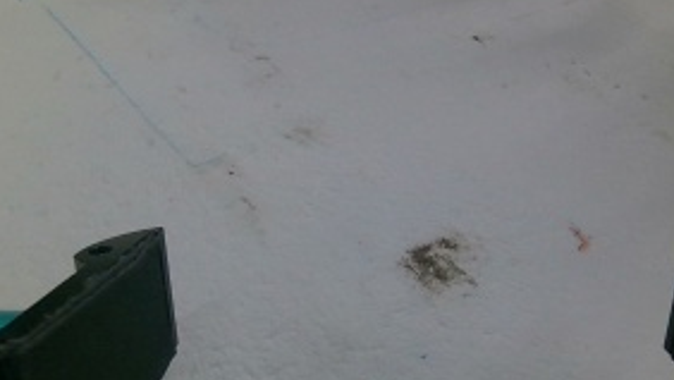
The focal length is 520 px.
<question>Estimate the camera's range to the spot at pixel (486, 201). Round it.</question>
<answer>That's 19 cm.</answer>
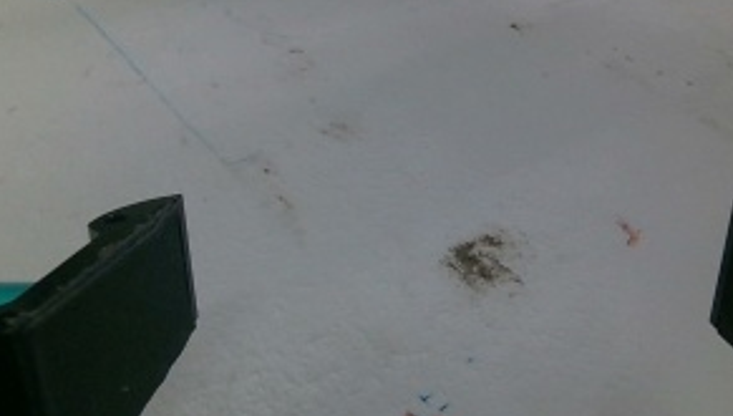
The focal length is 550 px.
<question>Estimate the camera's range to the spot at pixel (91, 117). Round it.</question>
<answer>That's 20 cm.</answer>
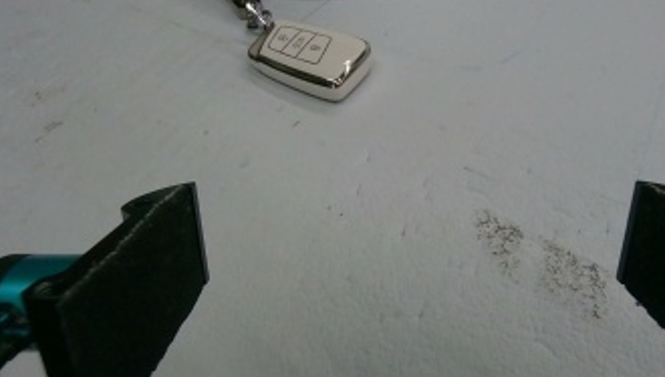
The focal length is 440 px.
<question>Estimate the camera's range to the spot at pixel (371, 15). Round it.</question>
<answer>That's 27 cm.</answer>
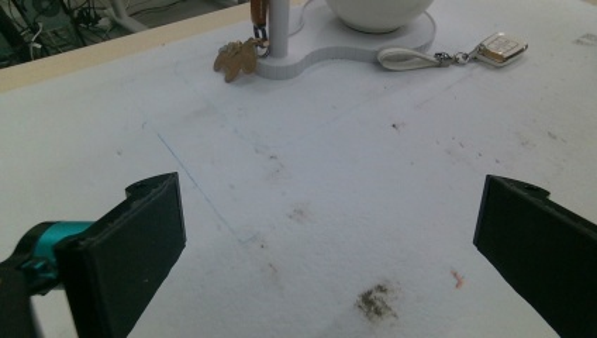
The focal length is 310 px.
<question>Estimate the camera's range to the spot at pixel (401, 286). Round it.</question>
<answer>That's 19 cm.</answer>
